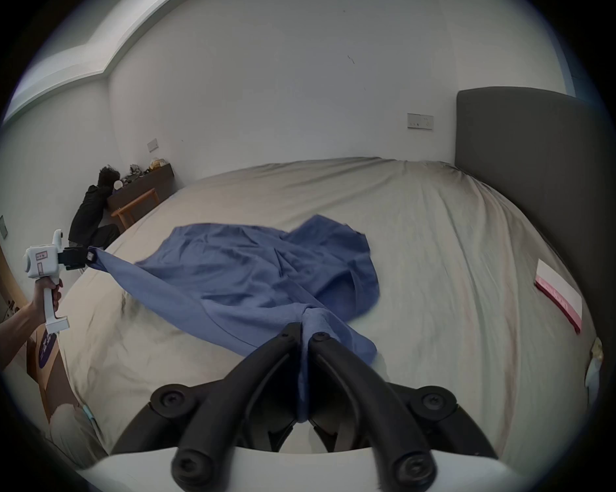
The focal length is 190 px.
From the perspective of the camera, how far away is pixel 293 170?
950 mm

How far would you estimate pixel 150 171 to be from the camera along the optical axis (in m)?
1.180

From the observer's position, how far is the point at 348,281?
29.1 centimetres

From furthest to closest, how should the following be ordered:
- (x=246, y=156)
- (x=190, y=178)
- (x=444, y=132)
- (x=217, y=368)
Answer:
(x=190, y=178)
(x=246, y=156)
(x=444, y=132)
(x=217, y=368)

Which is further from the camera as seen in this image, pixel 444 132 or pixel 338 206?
pixel 444 132

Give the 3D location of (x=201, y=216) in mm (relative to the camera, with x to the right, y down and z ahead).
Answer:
(-419, -117, 650)

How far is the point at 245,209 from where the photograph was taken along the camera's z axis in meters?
0.619

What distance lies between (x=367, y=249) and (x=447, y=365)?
252 mm

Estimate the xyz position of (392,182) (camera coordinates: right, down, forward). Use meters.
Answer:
(0.337, -0.254, 0.665)

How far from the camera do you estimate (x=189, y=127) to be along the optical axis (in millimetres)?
1071

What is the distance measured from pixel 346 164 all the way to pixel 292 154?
39.8cm

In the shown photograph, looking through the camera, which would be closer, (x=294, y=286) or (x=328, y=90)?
(x=294, y=286)

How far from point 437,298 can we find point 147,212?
1781mm

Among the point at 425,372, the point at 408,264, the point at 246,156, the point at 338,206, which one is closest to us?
the point at 425,372

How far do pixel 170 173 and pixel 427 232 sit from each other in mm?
1931

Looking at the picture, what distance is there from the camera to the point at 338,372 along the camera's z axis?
6.2cm

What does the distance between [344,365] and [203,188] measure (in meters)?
1.280

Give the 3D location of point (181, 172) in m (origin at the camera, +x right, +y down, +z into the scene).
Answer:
(-1.145, -0.669, 1.342)

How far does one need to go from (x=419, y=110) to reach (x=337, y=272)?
1160 millimetres

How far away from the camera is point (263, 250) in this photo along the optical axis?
1.174 ft

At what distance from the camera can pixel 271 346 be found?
0.260ft

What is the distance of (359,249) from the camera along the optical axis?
35.7 centimetres

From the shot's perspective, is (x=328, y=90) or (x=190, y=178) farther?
(x=190, y=178)
